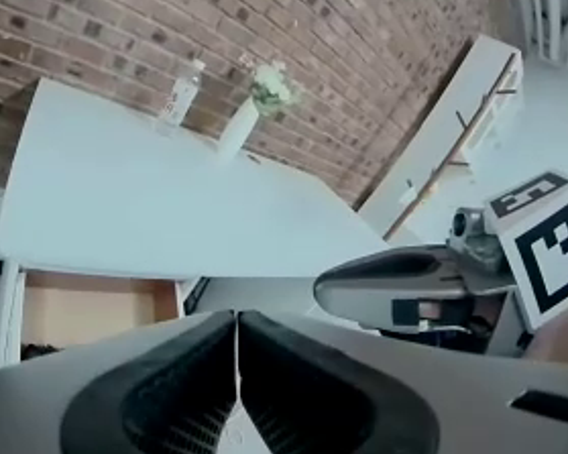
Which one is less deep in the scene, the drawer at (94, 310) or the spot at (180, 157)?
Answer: drawer at (94, 310)
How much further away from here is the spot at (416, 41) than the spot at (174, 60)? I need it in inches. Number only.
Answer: 21.0
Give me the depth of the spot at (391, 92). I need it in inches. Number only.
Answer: 56.0
